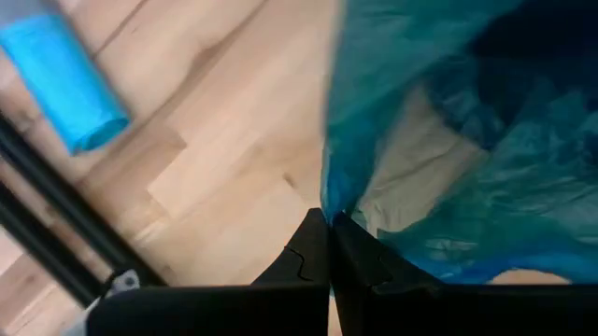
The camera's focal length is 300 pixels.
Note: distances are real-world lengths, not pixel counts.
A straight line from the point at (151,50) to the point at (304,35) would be 15.2 centimeters long.
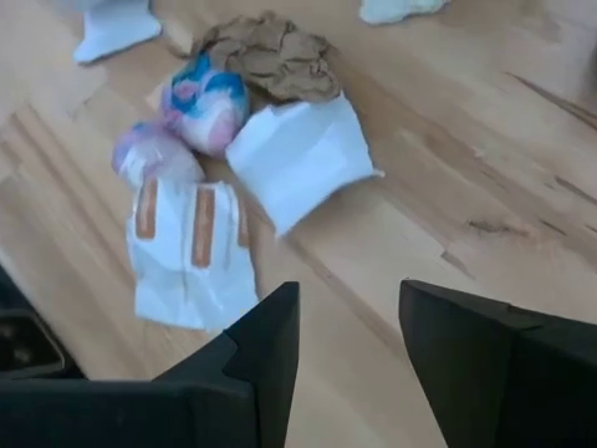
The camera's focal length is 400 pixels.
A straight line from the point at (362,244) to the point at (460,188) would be 6.2 centimeters long.
